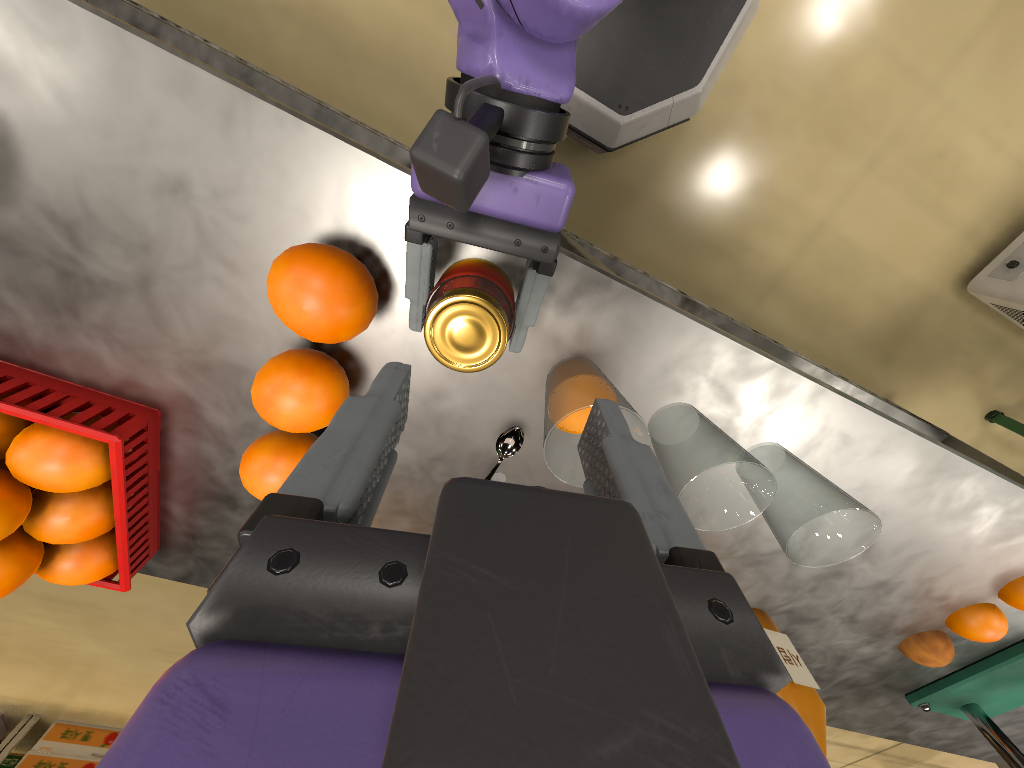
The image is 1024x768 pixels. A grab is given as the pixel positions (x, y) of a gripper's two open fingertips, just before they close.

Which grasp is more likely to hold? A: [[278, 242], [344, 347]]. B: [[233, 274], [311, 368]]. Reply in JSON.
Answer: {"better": "A", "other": "misses"}

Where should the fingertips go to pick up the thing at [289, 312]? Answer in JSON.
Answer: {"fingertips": [[284, 239], [364, 339]]}

